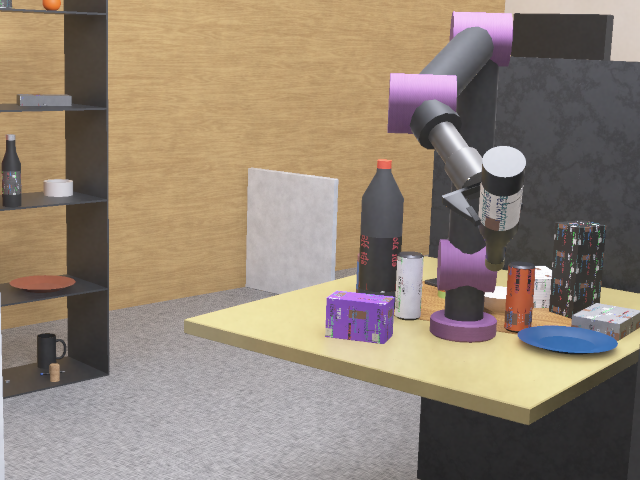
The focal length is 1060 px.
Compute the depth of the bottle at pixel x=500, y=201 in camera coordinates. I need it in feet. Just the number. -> 4.9
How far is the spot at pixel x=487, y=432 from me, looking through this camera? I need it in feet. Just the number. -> 9.2
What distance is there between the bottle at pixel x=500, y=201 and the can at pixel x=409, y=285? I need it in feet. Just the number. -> 2.1
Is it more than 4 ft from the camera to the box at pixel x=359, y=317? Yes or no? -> yes
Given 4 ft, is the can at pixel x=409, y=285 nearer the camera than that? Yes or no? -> no
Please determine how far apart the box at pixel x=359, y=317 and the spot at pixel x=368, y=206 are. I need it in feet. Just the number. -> 1.0
